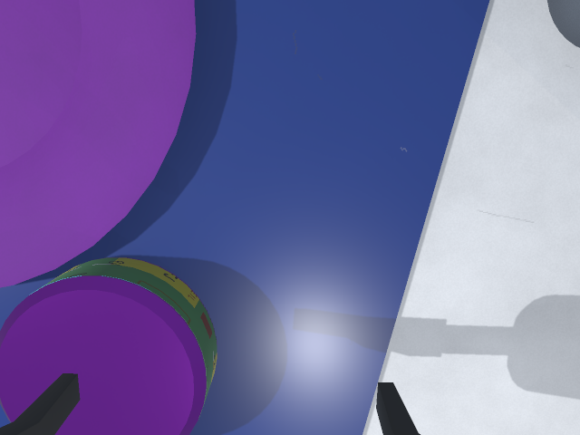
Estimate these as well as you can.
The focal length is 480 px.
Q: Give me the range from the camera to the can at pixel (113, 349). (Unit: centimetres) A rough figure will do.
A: about 18 centimetres
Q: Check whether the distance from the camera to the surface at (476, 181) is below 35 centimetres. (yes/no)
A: yes
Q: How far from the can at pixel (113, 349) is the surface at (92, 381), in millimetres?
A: about 16 millimetres
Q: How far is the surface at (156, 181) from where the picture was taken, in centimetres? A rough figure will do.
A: about 20 centimetres
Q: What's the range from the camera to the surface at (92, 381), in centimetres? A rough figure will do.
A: about 18 centimetres
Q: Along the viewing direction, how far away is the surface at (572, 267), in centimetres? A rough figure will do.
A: about 21 centimetres
